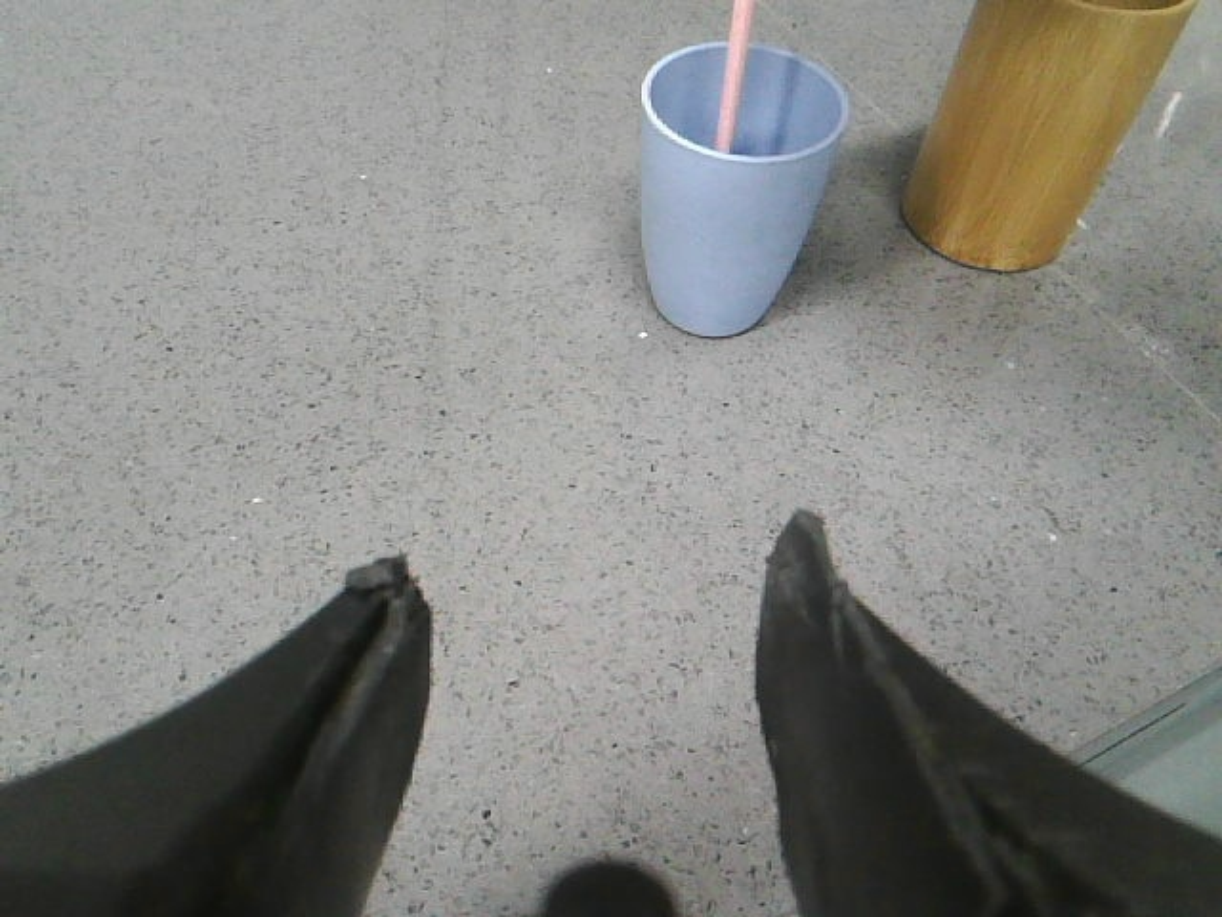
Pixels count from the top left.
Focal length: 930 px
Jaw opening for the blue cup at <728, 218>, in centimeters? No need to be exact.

7 centimeters

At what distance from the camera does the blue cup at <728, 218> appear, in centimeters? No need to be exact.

35 centimeters

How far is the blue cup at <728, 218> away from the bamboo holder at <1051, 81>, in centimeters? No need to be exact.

15 centimeters

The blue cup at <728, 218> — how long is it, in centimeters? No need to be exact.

10 centimeters

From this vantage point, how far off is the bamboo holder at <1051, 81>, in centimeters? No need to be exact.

38 centimeters

